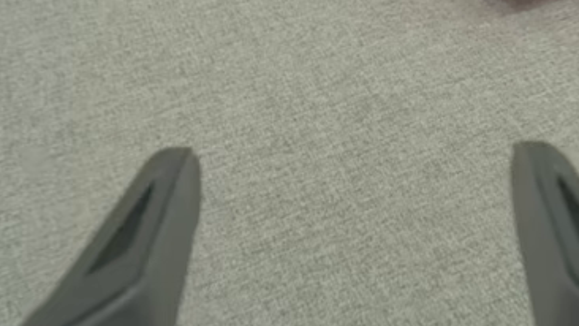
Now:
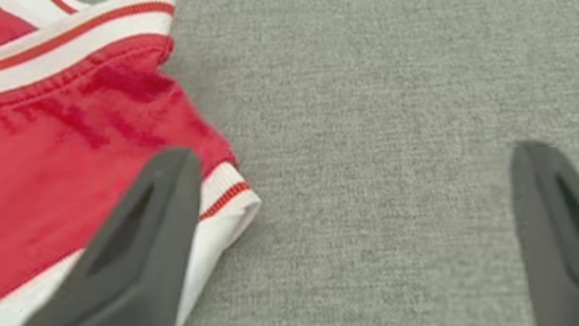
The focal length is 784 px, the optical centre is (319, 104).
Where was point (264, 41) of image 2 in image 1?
out of view
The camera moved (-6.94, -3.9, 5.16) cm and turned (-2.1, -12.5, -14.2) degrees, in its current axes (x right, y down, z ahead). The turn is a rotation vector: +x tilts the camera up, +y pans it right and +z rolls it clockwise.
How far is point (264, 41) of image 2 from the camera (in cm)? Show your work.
In image 1: out of view, so can't triangulate
Depth by eye ≈ 26.7 cm
